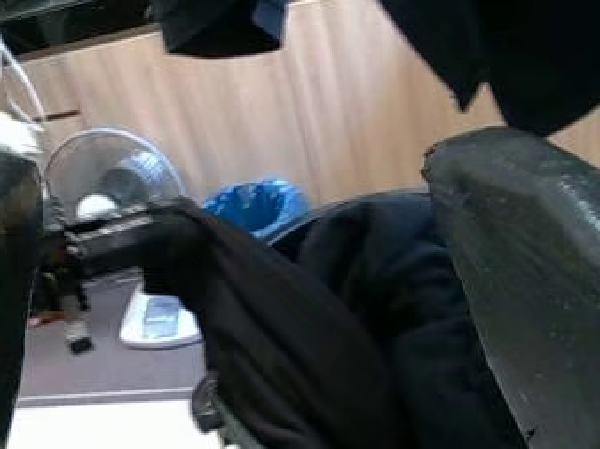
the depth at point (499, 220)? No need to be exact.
8 cm, roughly.

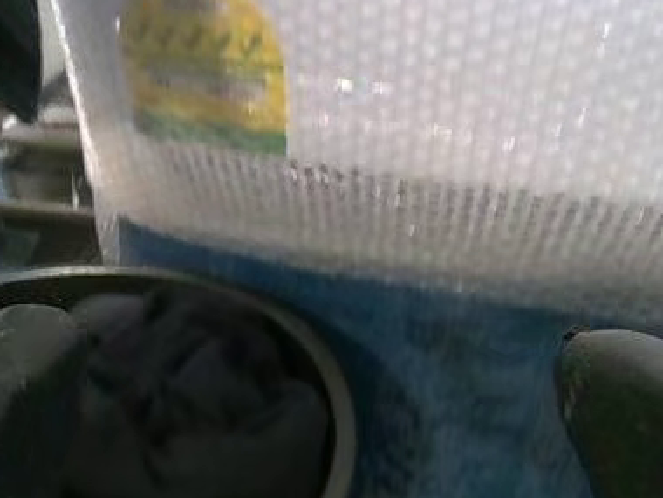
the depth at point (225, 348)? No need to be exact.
32 cm, roughly.

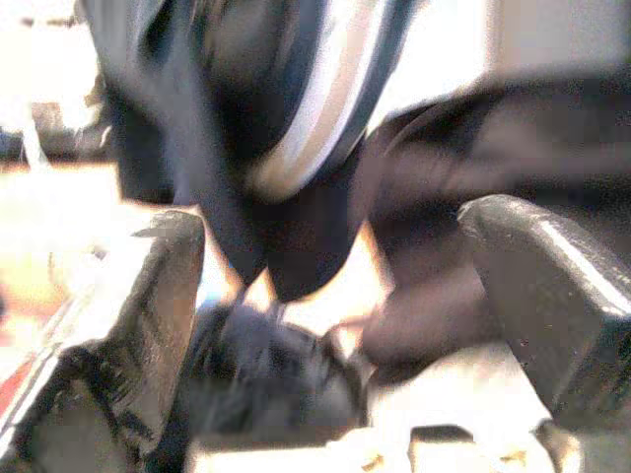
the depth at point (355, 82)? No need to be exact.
22 cm, roughly.

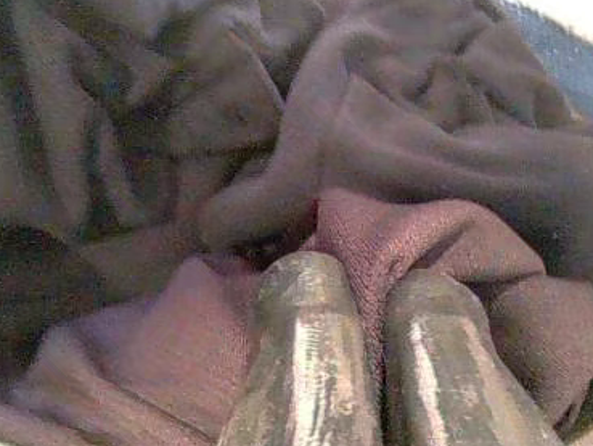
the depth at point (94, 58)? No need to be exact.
16 cm, roughly.

